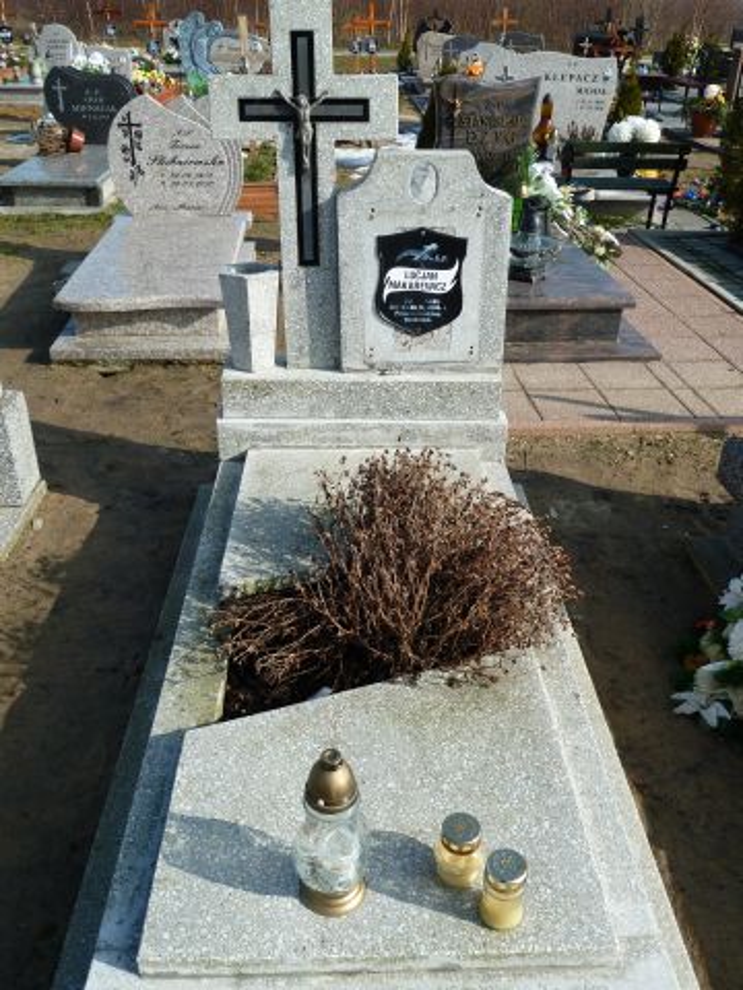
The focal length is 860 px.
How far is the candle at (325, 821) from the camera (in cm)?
141.8
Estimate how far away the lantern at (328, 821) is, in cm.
141.8
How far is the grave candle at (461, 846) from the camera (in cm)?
150.9
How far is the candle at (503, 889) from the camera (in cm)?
143.5
